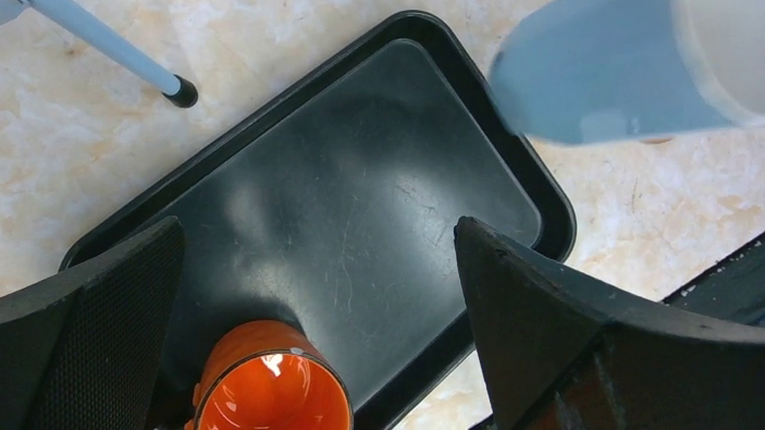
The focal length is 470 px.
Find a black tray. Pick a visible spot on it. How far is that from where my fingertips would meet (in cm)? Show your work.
Where the fingertips would meet: at (318, 230), depth ≈ 14.9 cm
Black tray: at (319, 201), depth ≈ 36.0 cm
Ahead = object depth − fingertip depth = 36.0 − 14.9 = 21.1 cm
Right of the fingertips ≈ 0.0 cm
Down from the fingertips ≈ 0.6 cm
Distance = √(ahead² + right² + down²) = √(21.1² + 0.0² + 0.6²) = 21.1 cm
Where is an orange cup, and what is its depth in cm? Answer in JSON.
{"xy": [271, 387], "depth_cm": 33.5}
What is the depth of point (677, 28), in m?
0.16
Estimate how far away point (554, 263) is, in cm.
10.4
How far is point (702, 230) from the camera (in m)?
0.44
